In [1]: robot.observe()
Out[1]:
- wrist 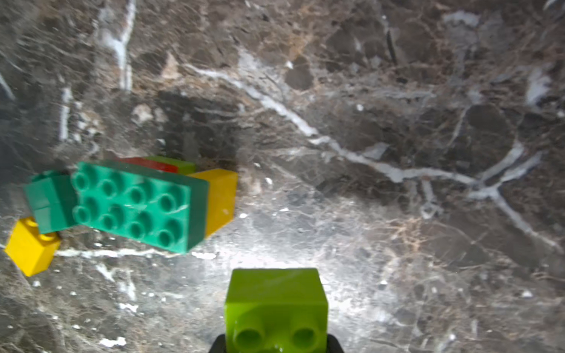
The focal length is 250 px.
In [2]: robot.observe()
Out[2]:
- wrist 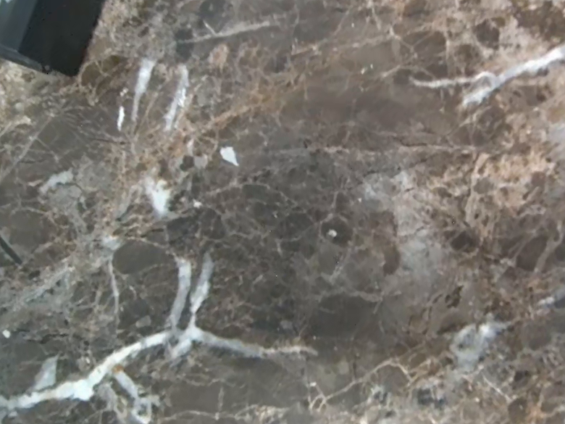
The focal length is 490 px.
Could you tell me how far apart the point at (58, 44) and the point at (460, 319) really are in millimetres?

175 millimeters

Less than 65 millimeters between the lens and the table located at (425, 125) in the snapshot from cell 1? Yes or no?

no

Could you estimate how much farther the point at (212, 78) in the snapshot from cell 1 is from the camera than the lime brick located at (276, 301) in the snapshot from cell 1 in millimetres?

90 millimeters

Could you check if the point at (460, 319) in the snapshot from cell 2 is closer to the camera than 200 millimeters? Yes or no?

yes

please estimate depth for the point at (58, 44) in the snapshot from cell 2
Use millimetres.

201 millimeters

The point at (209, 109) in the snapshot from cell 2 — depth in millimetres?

188 millimeters

